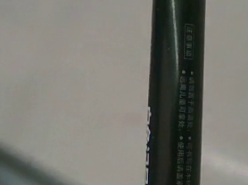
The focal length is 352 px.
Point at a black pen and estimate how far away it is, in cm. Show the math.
Position in the image: (175, 94)
Opposite edges: (149, 84), (203, 86)
Apparent span = √((203 − 149)² + (86 − 84)²) = 54 px
Physical span ≈ 1.4 cm
Depth = focal length × physical span / apparent span = 352 × 1.4 / 54 = 9.1 cm
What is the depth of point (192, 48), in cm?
9.0
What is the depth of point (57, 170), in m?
0.27
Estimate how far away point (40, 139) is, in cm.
27.8
